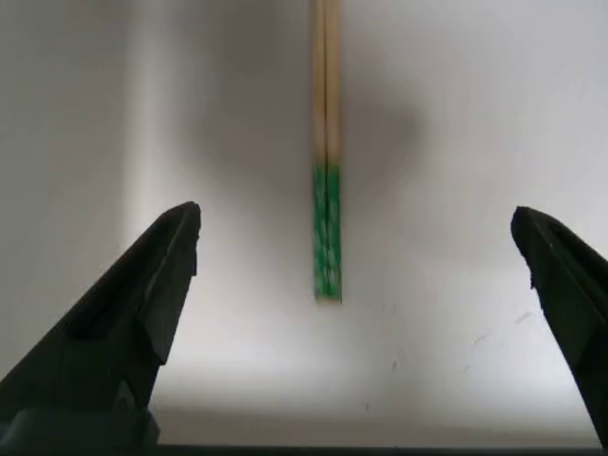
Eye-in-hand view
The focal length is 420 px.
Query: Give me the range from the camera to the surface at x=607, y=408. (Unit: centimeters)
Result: 7.7 cm or so.
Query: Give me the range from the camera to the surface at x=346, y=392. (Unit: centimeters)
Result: 24.0 cm or so.
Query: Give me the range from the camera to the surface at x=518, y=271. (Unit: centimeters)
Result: 22.2 cm or so.
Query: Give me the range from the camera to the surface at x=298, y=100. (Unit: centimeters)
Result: 21.9 cm or so.
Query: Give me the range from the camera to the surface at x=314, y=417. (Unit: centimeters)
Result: 24.2 cm or so.
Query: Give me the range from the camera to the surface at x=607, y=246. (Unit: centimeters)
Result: 21.8 cm or so.
